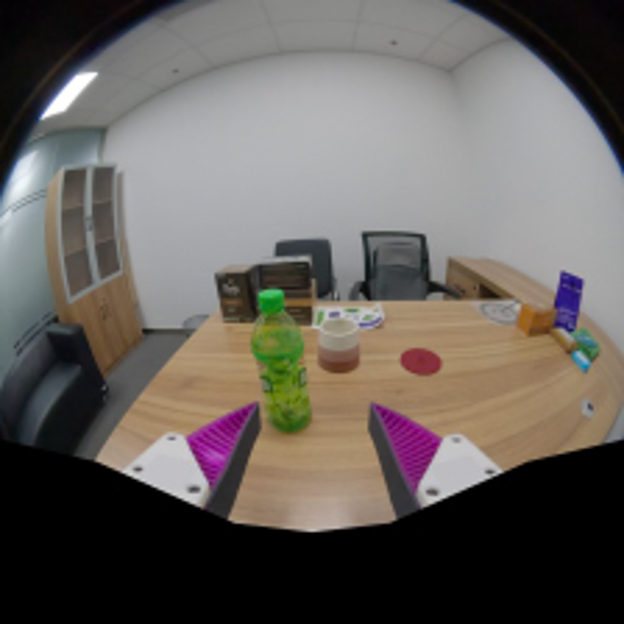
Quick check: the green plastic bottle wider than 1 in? Yes.
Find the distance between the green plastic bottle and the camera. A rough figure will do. The picture puts the green plastic bottle at a depth of 10 in.
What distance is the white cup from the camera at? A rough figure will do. The estimated depth of the white cup from the camera is 17 in.
